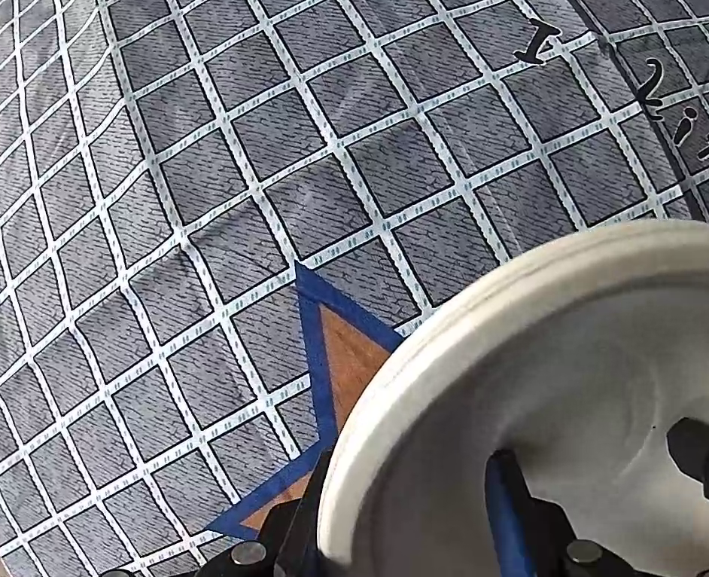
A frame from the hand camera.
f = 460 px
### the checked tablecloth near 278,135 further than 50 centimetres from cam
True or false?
False.

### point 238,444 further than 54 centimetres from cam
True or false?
False.

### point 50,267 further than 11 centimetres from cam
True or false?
True.

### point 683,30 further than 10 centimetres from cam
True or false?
True.

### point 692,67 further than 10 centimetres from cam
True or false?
True.

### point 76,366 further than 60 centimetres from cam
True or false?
False.

